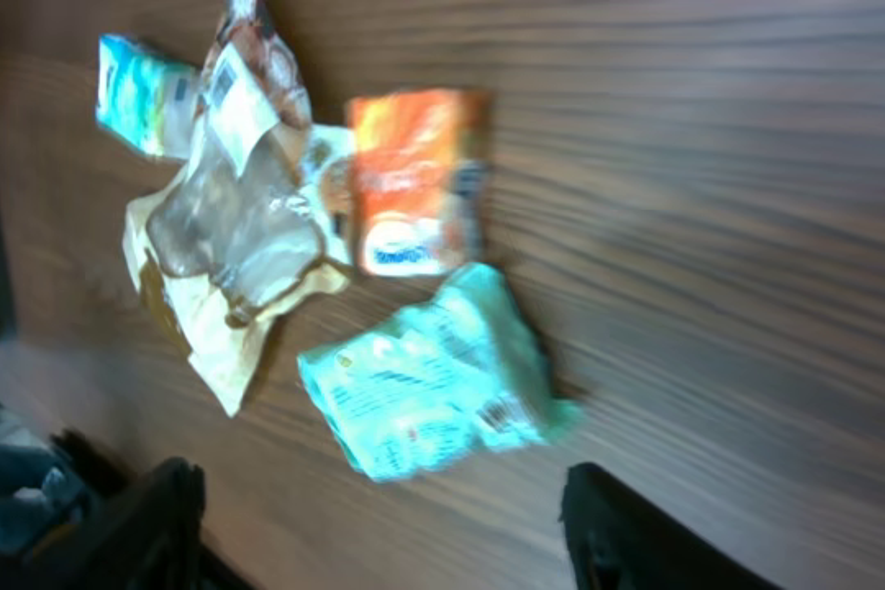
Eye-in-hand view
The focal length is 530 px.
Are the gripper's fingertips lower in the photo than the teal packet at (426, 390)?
Yes.
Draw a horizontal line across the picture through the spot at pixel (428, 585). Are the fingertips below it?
No.
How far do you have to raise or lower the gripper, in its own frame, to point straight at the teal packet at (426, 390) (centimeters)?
6.6 cm down.
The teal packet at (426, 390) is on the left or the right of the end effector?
Right.
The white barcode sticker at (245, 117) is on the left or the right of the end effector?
Left.
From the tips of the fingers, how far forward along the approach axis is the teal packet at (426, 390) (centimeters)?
12.5 cm.
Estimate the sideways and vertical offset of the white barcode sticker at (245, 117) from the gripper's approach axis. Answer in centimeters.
7.2 cm to the left, 4.3 cm up.
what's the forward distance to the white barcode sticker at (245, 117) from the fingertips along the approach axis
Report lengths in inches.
7.4 in.
